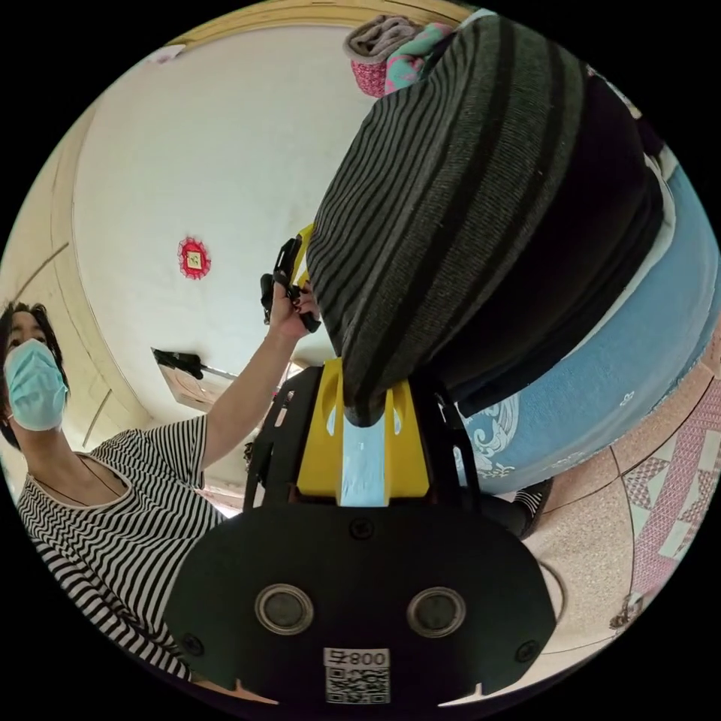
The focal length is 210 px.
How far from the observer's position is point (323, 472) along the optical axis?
0.209 feet

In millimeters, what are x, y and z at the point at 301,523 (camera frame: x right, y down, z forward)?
(-16, 40, 45)

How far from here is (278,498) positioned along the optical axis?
5.5 cm

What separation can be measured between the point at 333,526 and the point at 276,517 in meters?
0.016

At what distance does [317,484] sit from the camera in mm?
60

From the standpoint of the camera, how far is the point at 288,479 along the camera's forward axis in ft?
0.199

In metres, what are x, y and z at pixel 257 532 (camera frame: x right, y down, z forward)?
(-0.028, 0.043, 0.041)

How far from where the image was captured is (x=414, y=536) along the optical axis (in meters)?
0.042

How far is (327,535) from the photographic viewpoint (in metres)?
0.042

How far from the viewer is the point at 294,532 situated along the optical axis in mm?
42

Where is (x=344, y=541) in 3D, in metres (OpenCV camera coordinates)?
(-0.005, 0.043, 0.041)

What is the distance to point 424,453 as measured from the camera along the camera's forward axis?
7.0 cm

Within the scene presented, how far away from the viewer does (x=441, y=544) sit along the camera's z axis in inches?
1.57
